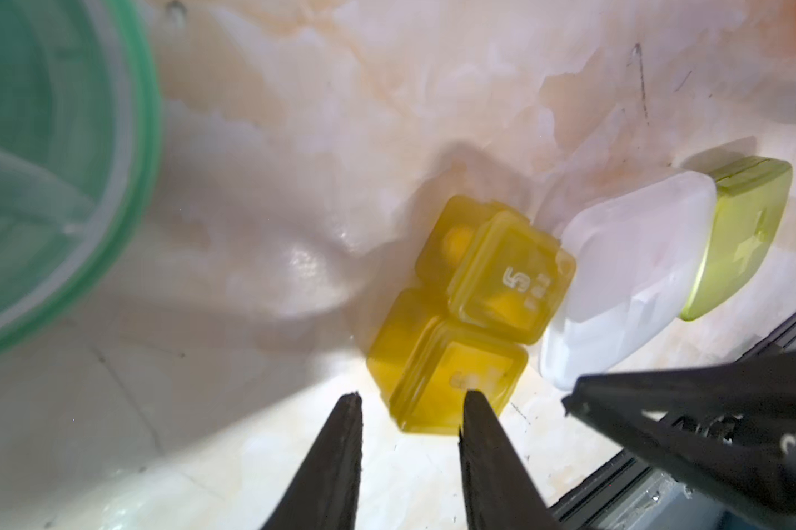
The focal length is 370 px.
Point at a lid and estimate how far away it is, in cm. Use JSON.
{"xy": [754, 183], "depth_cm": 18.5}
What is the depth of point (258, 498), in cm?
10.5
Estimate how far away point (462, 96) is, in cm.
10.0
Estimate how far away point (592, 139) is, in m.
0.136
